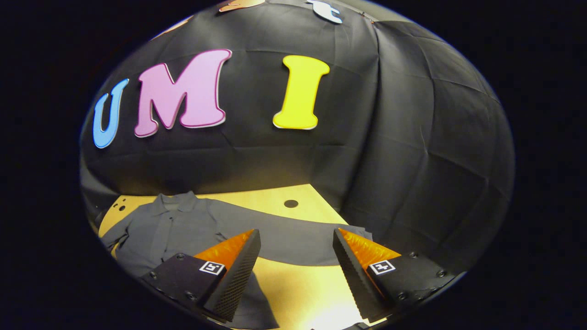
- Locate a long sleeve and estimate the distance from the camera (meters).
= [293, 243], 0.347 m
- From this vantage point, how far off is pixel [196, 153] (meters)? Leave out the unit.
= 0.438
